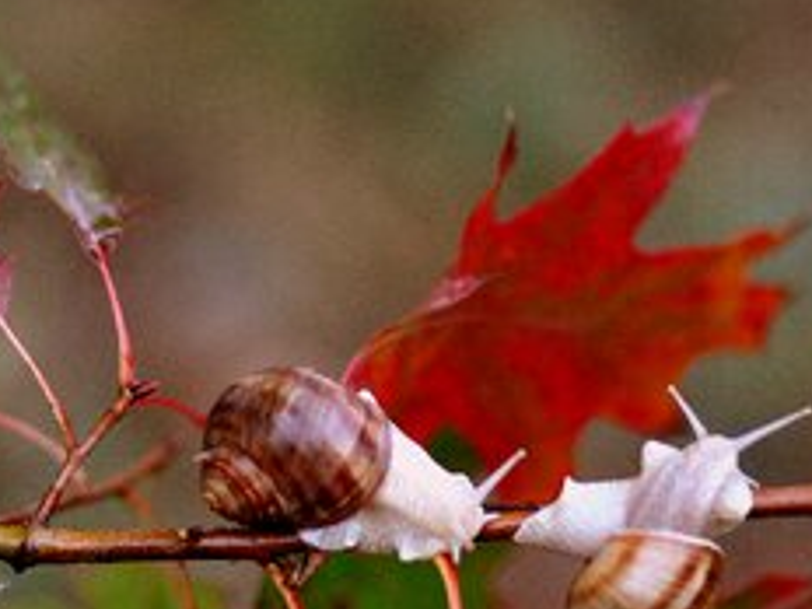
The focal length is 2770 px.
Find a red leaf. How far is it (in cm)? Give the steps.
Pixel: (568, 313)
Opposite edges: (397, 421), (782, 232)
Apparent size = sqrt((782 - 397)^2 + (421 - 232)^2) = 429 px
Real size ≈ 8.5 cm
Depth = focal length * real size / apparent size = 2770 * 8.5 / 429 = 54.9 cm
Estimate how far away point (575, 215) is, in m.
0.531
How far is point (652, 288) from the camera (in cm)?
54.7
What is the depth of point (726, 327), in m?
0.554
